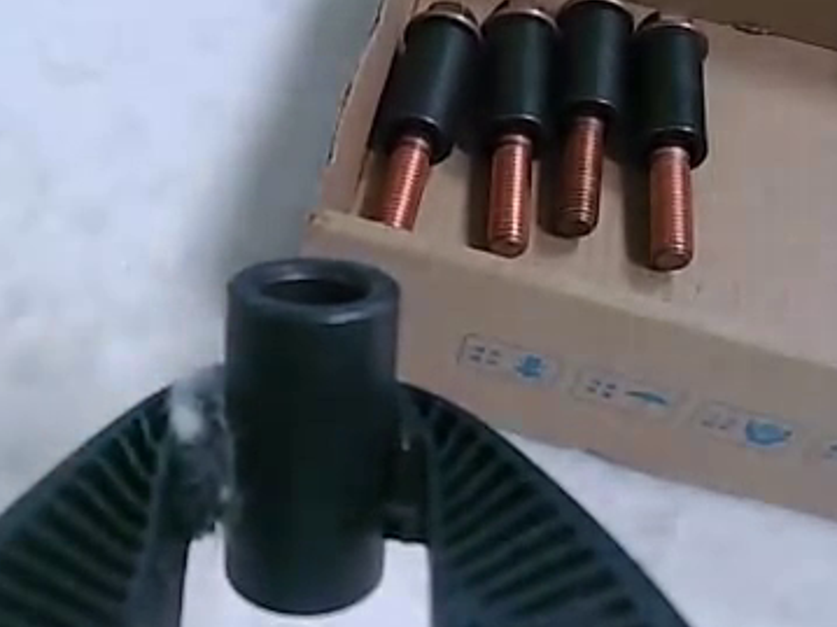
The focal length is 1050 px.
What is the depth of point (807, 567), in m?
0.196
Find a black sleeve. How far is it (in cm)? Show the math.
Location: (311, 348)
Edges: (313, 259), (313, 614)
Size in pixels = 614 - 259 = 355 px
Actual size ≈ 4.2 cm
Depth = focal length × actual size / size in pixels = 1050 × 4.2 / 355 = 12.4 cm
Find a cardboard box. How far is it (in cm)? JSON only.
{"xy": [686, 409], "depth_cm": 18.6}
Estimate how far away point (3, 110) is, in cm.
25.2
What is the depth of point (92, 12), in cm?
27.1
